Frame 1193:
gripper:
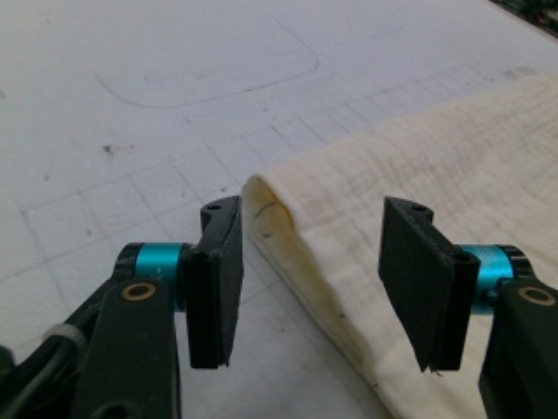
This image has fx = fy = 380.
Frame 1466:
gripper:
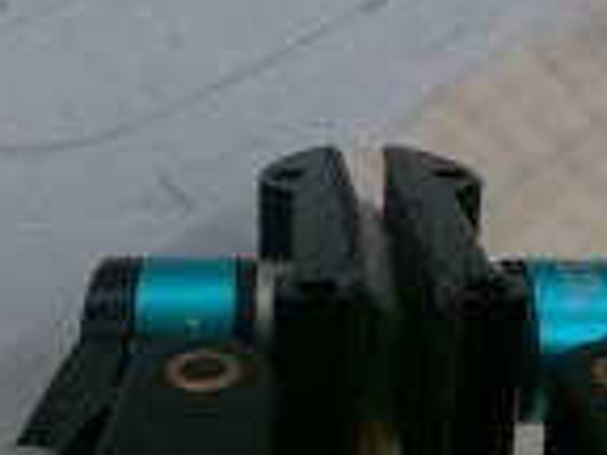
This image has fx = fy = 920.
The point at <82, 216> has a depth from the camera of 11.6 cm.
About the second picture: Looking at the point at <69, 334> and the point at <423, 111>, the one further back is the point at <423, 111>.
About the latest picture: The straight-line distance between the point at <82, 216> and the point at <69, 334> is 1.6 cm.
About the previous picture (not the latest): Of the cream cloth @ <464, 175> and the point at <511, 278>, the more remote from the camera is the cream cloth @ <464, 175>.
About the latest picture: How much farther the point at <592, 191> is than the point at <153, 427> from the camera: 7.0 cm.
